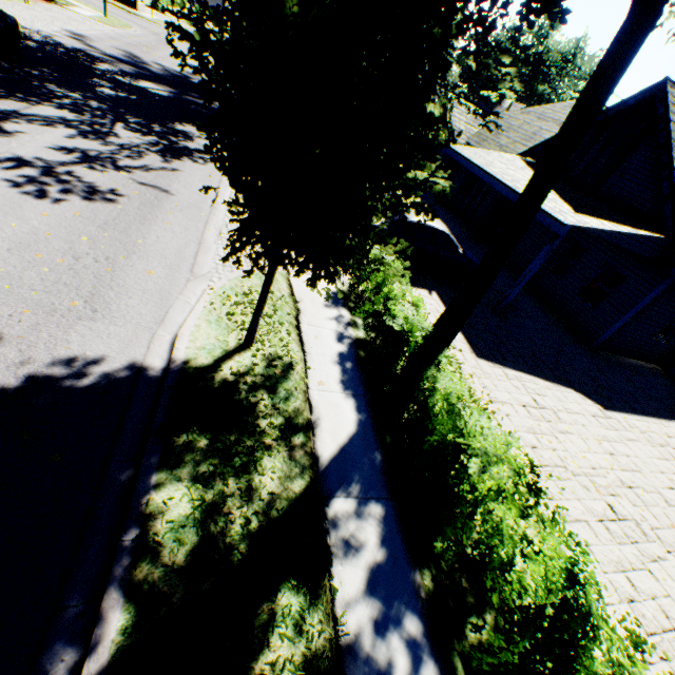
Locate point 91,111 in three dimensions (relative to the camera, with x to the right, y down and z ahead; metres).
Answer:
(-8.09, -7.43, 11.09)

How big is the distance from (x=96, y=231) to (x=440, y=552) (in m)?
8.02

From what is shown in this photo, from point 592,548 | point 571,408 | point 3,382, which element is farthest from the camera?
point 571,408

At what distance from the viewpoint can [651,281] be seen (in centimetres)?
1111

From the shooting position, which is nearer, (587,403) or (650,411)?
(587,403)

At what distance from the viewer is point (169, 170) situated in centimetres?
998

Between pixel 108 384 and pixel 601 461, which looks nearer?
pixel 108 384

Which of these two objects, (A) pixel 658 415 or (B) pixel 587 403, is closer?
(B) pixel 587 403

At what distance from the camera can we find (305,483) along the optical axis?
4367 millimetres

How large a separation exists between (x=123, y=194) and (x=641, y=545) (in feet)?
42.0

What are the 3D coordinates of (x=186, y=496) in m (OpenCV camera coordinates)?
(-1.68, 1.76, 3.74)

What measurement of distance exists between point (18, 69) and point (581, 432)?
802 inches

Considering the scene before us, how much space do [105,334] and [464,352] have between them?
7638 millimetres

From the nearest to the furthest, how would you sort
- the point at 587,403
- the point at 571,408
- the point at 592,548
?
the point at 592,548 → the point at 571,408 → the point at 587,403

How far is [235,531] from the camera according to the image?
12.1ft

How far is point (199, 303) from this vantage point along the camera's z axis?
6.13 m

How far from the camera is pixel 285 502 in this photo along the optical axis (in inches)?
161

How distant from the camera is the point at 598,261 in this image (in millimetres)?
12773

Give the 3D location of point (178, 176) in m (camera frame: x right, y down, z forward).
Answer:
(-4.66, -4.72, 9.91)

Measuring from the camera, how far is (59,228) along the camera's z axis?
632cm

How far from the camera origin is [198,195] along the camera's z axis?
9469 mm

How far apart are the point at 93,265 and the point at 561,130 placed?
806 cm

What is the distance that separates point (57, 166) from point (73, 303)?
503cm
